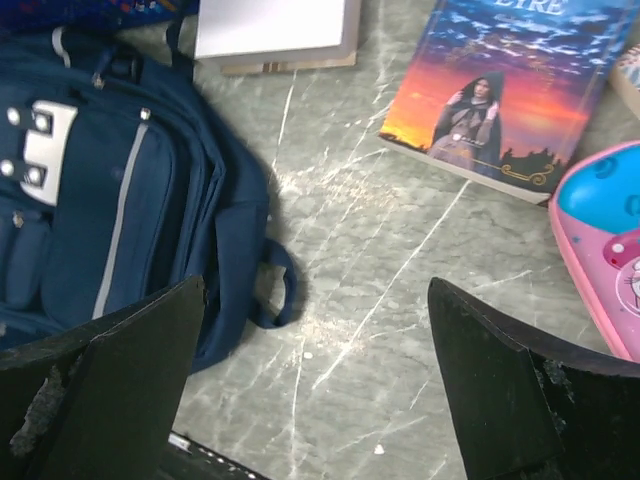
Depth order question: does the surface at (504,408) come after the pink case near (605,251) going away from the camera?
No

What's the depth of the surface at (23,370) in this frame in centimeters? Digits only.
6.4

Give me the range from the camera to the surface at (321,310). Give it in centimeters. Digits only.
38.3

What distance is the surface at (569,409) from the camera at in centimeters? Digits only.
6.1

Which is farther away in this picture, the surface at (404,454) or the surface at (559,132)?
surface at (404,454)

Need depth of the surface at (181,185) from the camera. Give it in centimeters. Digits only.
36.8

